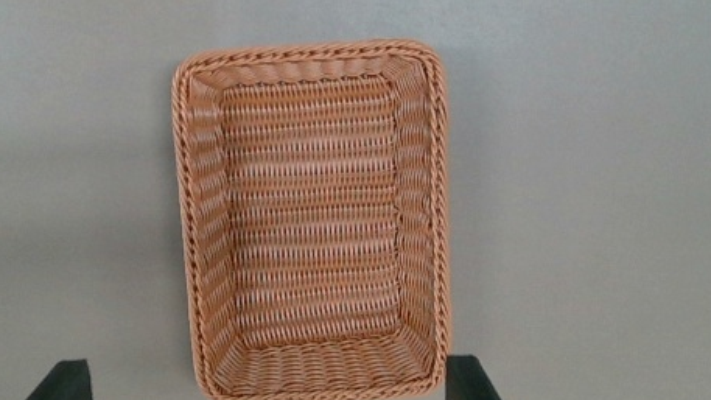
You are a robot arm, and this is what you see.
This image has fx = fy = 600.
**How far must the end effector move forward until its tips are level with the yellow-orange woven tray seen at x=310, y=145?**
44.0 cm

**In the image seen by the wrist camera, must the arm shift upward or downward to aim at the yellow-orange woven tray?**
up

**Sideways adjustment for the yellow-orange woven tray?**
right: 1.6 cm

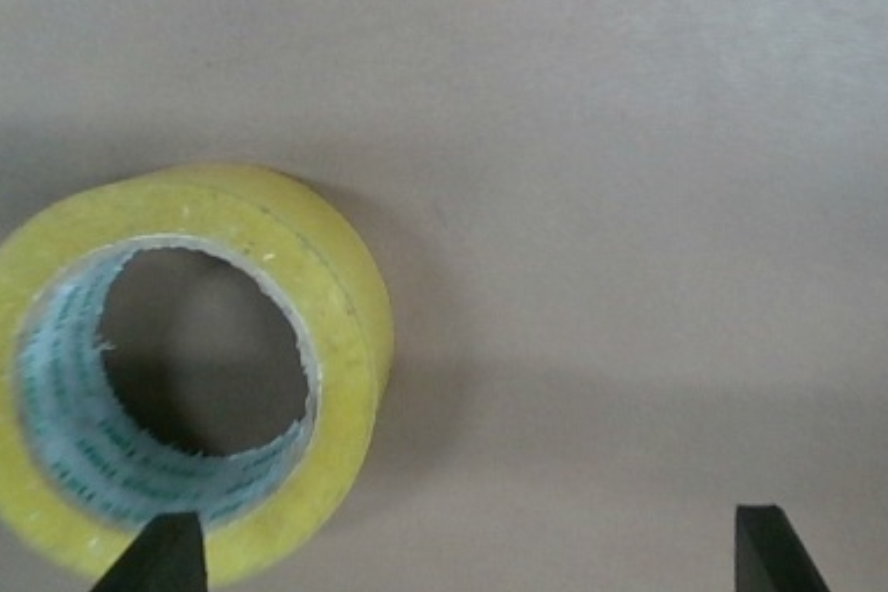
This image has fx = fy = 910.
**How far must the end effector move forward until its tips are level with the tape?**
7.6 cm

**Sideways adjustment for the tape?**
left: 11.3 cm

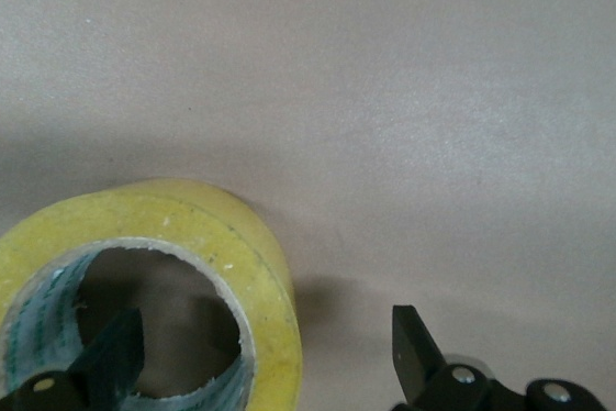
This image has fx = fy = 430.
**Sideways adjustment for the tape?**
left: 7.5 cm

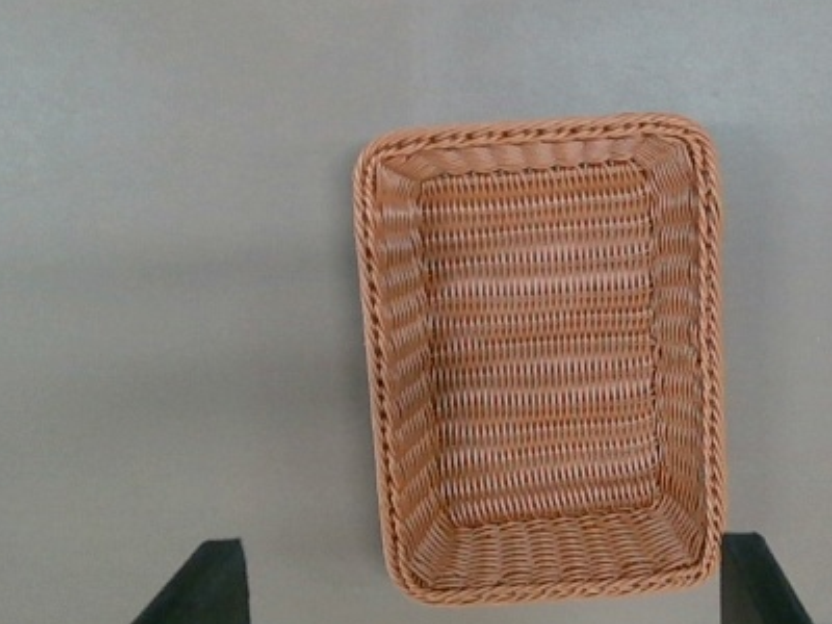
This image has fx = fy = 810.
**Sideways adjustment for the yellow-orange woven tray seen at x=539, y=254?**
right: 1.6 cm

